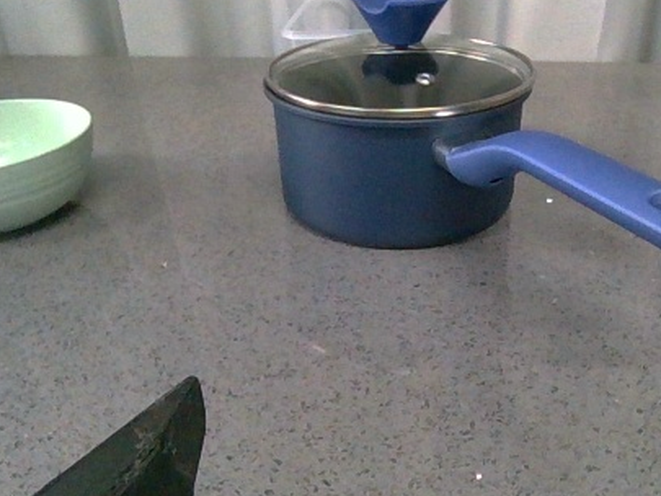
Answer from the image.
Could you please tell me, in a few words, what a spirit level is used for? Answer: Checking surfaces are level
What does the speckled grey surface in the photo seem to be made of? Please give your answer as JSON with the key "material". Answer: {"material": "stone"}
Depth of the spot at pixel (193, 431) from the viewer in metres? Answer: 0.098 m.
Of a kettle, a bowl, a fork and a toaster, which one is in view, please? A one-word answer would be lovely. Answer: Bowl
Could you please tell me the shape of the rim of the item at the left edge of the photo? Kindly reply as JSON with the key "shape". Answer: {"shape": "round"}
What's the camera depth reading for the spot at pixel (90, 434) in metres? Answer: 0.281 m.
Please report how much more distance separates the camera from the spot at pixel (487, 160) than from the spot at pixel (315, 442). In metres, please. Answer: 0.043 m.
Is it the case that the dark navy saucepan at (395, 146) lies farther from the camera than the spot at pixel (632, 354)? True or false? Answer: True.
